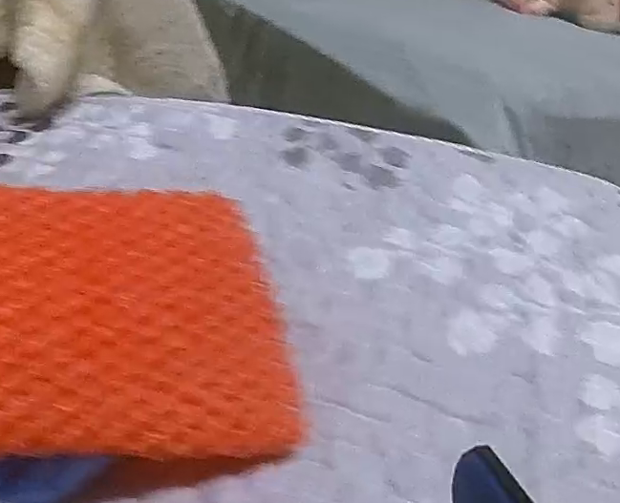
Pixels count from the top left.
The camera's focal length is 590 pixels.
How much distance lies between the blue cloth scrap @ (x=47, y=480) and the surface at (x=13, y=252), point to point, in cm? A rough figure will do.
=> Around 7 centimetres.
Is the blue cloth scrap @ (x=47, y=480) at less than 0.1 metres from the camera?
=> Nope.
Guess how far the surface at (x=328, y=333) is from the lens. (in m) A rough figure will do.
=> Around 0.25 metres.
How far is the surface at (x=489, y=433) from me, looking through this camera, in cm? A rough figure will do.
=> Around 21 centimetres.
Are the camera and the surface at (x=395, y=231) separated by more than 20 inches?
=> Nope.
